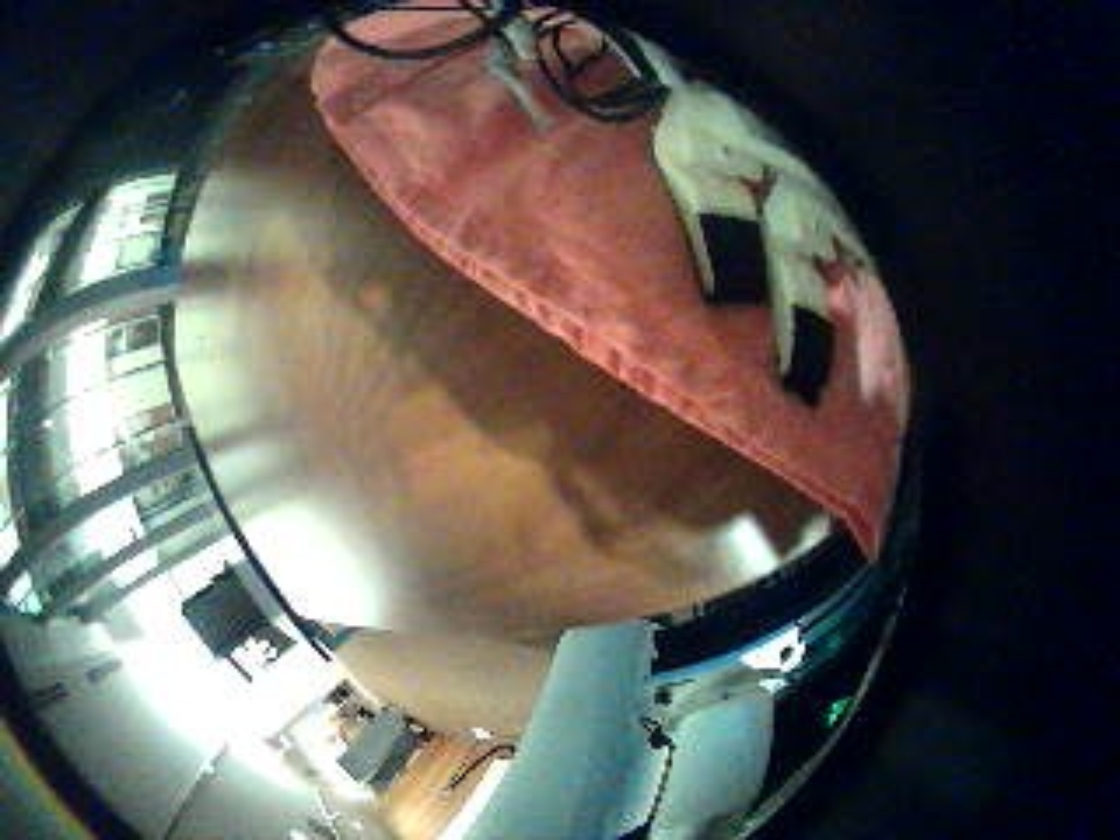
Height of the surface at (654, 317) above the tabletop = 0.0 inches
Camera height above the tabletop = 2.7 inches
